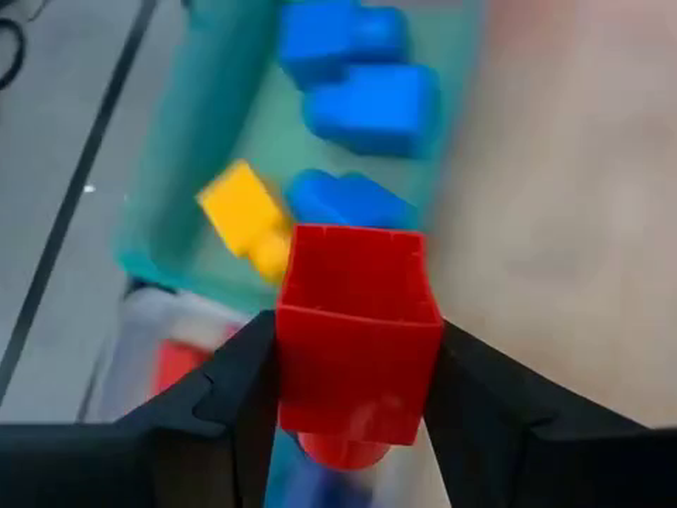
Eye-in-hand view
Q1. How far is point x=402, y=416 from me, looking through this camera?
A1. 9.4 centimetres

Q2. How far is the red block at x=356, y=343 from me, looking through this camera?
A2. 8.7 centimetres

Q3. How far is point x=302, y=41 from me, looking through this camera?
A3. 21.9 centimetres

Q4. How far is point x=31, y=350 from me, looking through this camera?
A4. 135.5 centimetres

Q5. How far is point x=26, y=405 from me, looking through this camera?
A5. 132.3 centimetres

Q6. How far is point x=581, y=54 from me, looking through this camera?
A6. 21.2 centimetres

